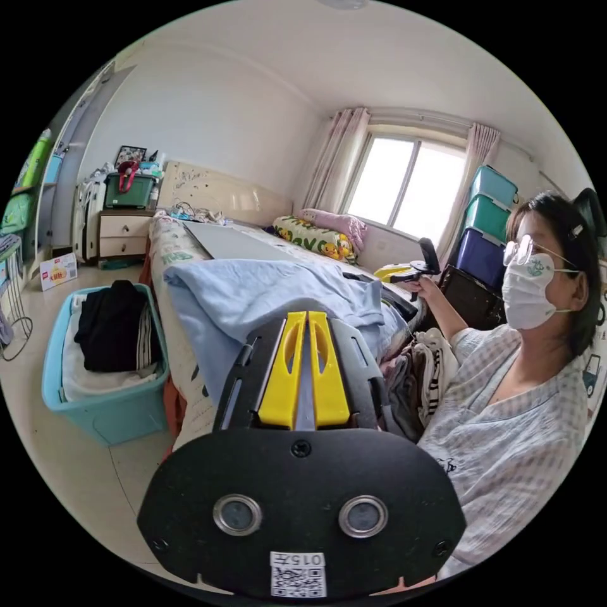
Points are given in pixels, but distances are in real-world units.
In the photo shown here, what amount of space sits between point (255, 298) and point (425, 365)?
0.56 meters

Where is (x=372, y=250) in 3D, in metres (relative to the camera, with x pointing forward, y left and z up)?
(2.592, -1.055, 0.942)

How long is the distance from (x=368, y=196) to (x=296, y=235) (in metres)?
1.68

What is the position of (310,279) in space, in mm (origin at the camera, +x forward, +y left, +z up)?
(509, -16, 87)

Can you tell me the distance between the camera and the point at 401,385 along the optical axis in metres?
0.53

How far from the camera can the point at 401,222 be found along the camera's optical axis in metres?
2.46

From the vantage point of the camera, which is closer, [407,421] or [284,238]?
[407,421]

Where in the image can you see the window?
[405,189]

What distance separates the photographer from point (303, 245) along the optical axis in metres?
2.31

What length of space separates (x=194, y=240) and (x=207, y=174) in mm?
2244

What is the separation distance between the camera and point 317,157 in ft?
8.97

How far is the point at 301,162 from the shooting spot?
3.01 meters

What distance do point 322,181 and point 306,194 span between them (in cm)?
43.1

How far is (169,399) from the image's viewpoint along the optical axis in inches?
13.51

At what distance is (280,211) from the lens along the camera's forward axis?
3.32 m

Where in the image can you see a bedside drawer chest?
[122, 224]

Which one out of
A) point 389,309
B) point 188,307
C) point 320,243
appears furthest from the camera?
point 320,243

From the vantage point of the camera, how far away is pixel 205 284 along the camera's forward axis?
31.1 cm

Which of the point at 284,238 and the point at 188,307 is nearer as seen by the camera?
the point at 188,307
